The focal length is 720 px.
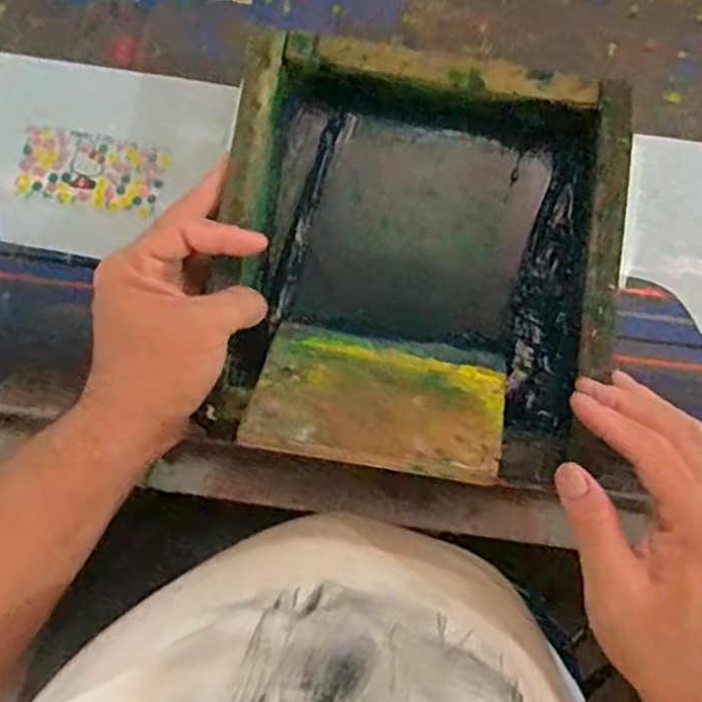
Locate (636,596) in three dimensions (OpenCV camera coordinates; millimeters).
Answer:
(135, 114, 337)

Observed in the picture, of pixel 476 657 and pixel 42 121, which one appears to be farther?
pixel 42 121

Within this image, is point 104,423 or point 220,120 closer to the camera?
point 104,423

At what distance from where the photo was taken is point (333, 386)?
0.433m

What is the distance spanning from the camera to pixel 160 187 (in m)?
0.506

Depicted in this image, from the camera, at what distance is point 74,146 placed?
0.518 m

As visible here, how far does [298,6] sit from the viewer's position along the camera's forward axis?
509mm

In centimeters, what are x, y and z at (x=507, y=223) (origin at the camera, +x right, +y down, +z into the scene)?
(10.8, -8.8, 47.8)

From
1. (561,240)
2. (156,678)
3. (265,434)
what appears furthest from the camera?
(561,240)

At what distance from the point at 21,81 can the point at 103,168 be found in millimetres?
91

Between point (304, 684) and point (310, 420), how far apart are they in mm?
134

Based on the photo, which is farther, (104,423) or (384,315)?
(384,315)

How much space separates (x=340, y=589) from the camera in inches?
14.36

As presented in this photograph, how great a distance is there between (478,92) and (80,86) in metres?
0.285

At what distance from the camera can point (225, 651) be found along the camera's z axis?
13.09 inches

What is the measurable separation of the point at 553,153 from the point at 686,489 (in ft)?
0.788

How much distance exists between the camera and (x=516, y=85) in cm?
43.7

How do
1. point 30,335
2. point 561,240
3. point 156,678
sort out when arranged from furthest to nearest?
point 30,335 → point 561,240 → point 156,678

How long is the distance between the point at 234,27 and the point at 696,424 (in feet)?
1.343

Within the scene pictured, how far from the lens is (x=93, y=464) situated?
1.318 ft

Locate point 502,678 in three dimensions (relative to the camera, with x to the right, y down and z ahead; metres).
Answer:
(0.072, 0.151, 0.345)

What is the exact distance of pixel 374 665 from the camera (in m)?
0.320

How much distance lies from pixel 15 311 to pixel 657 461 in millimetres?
421
